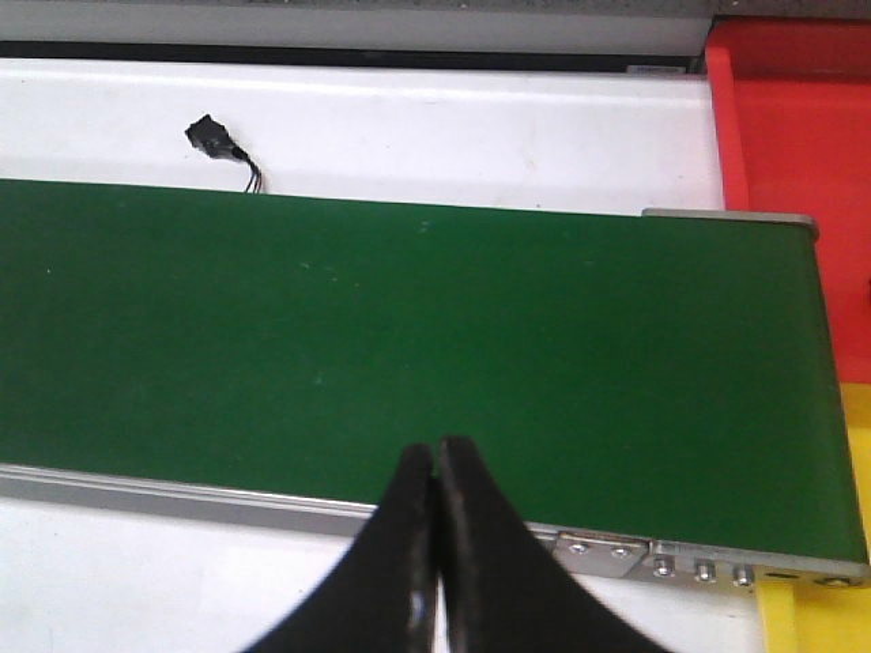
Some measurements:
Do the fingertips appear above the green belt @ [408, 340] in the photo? No.
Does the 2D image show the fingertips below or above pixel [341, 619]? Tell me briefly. The fingertips appear above pixel [341, 619] in the 2D image.
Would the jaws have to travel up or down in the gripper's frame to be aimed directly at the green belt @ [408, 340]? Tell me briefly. Shift down.
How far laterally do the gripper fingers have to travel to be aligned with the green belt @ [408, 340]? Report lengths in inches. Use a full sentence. The sideways correction needed to align the end effector with the green belt @ [408, 340] is 0.5 in to the left.
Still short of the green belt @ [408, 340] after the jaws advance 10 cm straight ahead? Yes
